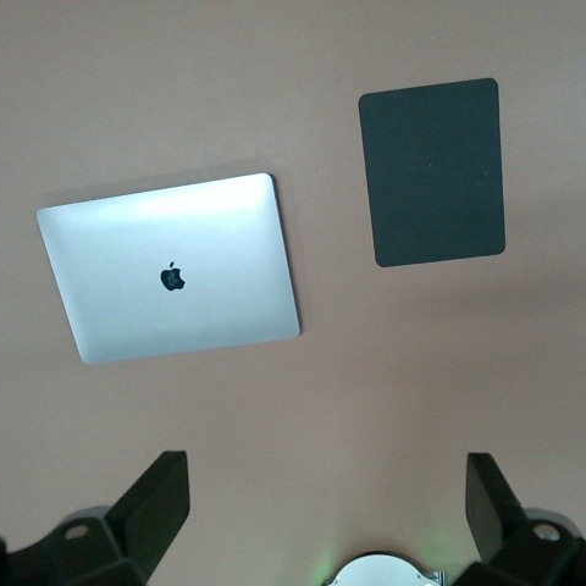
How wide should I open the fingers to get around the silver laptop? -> 21.2 cm
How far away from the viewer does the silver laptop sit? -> 60.4 cm
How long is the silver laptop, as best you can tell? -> 30.4 cm
